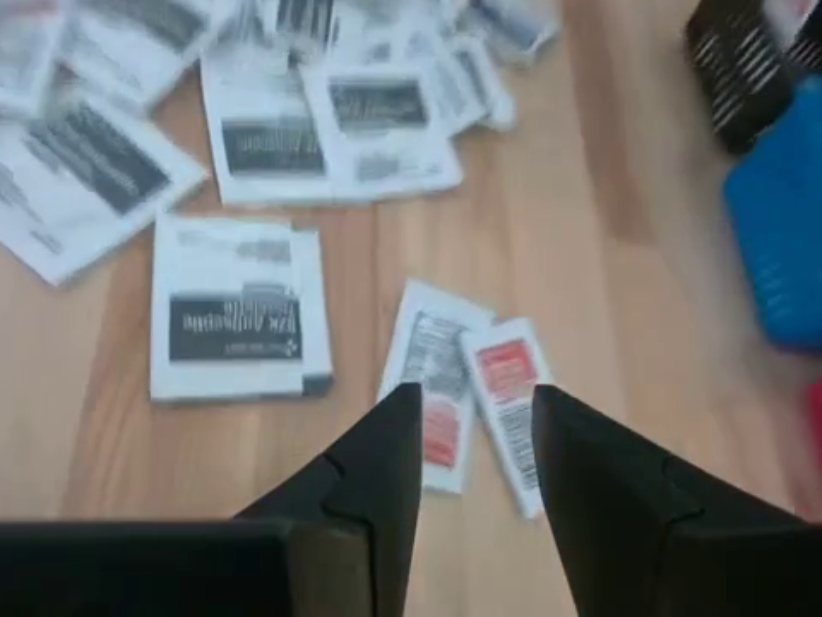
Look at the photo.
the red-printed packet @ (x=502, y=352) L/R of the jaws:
Right
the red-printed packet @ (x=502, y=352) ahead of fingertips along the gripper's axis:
81 mm
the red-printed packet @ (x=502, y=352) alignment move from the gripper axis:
16 mm right, then 26 mm down
